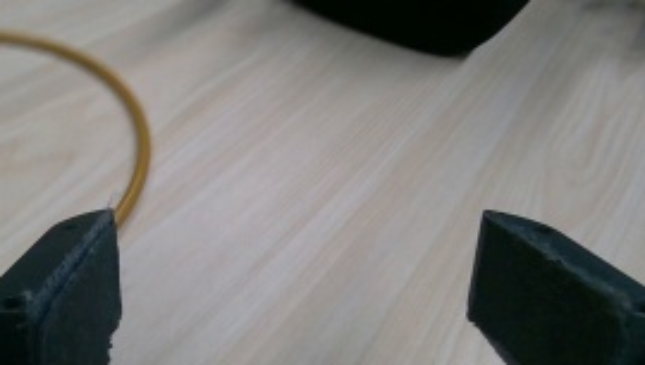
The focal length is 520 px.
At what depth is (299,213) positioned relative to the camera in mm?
203

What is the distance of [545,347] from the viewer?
85mm

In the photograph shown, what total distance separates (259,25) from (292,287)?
6.77 inches

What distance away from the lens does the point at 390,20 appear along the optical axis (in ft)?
1.005

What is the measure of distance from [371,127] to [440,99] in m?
0.050

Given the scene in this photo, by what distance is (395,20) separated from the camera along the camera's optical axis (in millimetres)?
306

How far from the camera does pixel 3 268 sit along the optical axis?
0.513 ft

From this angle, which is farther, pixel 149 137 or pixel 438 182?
pixel 438 182

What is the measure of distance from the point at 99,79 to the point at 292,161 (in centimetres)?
9.9

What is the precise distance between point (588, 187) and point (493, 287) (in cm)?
18.1

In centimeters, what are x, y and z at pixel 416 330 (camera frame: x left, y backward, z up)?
(-3.1, -17.8, -5.0)

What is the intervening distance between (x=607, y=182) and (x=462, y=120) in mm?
71

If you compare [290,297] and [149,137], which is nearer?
[290,297]

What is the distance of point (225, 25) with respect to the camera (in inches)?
11.29

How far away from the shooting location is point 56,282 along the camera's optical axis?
0.223 feet

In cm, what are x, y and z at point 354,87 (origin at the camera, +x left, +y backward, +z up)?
(-1.5, -27.0, 4.8)

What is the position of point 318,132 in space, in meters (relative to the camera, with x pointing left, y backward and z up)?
(0.002, -0.240, 0.023)

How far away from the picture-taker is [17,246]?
0.536 feet

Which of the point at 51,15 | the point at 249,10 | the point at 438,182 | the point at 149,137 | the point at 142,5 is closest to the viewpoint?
the point at 149,137

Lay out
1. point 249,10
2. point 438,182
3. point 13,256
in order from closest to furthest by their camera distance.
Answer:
point 13,256, point 438,182, point 249,10

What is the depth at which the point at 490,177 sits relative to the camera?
24.4 centimetres

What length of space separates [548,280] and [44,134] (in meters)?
0.191

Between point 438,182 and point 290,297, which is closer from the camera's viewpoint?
point 290,297
